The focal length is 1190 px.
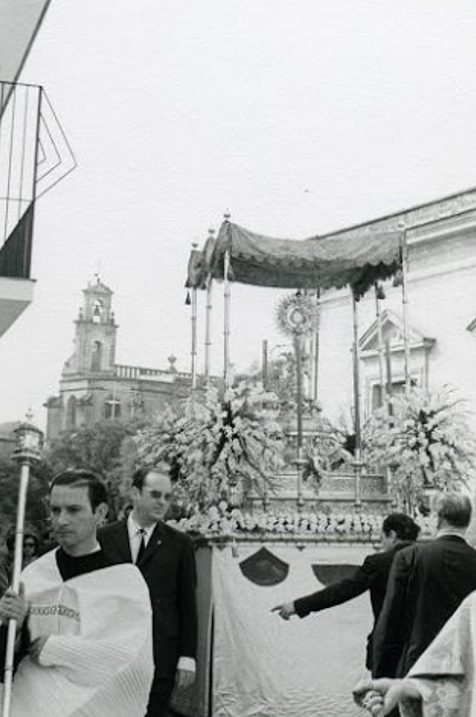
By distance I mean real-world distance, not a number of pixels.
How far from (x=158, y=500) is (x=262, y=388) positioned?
349 centimetres

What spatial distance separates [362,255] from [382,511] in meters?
2.95

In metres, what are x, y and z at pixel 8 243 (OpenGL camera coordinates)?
(-2.15, 1.07, -11.17)

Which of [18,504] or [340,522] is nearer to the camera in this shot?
[18,504]

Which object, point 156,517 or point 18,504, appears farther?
point 156,517

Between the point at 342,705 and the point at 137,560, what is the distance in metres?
3.56

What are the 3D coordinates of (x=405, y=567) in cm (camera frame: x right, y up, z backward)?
(82, -102, -579)

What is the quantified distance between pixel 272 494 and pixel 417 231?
10.3 m

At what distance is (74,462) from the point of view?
56.0m

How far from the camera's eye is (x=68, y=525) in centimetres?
409

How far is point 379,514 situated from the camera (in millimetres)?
10161

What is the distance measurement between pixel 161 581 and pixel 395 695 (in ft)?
9.43

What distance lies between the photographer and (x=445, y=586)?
5.61 metres

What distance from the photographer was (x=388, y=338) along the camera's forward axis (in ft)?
56.7

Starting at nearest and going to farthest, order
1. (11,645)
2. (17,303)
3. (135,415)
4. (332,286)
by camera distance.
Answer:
1. (11,645)
2. (17,303)
3. (332,286)
4. (135,415)

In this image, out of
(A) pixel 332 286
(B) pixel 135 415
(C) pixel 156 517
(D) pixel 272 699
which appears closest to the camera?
(C) pixel 156 517

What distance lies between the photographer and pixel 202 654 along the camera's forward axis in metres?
9.11

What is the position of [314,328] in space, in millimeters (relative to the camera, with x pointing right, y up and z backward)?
(931, 367, -14407)

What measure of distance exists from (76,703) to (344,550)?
588cm

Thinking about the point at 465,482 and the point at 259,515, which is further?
the point at 465,482

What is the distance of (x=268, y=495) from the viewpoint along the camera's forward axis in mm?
9738

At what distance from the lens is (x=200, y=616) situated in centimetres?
923

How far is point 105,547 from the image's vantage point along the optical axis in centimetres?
621
